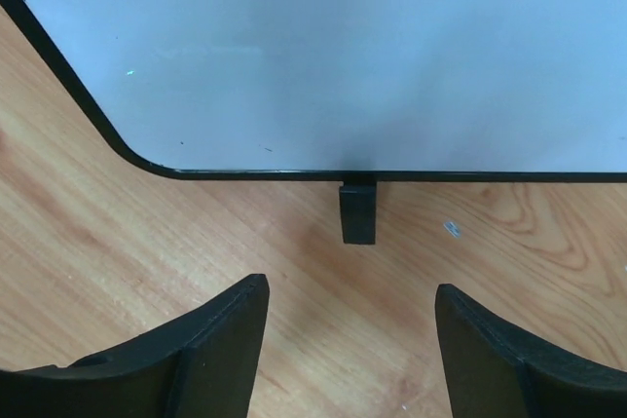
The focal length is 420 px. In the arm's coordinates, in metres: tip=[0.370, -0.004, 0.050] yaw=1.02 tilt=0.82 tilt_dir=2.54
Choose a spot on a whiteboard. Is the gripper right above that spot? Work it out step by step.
Whiteboard: at (567, 87)
Going straight down, the gripper lands at: (347, 276)
Gap right in the picture ~ 0.060 m
Gap up in the picture ~ 0.064 m
Picture right, in the arm's axes = (cos(yaw), sin(yaw)) = (cos(1.02), sin(1.02)) = (0.523, 0.852)
Picture up, in the arm's axes = (-sin(yaw), cos(yaw)) = (-0.852, 0.523)
Move = gap right * picture right + gap up * picture up = 0.060 * (0.523, 0.852) + 0.064 * (-0.852, 0.523) = (-0.023, 0.085) m
New position = tip + move = (0.370, -0.004) + (-0.023, 0.085) = (0.347, 0.081) m
Length of the move = sqrt((-0.023)**2 + 0.085**2) = 0.088 m
Lined up (within 0.02 m)? 0.088 >= 0.02, so no
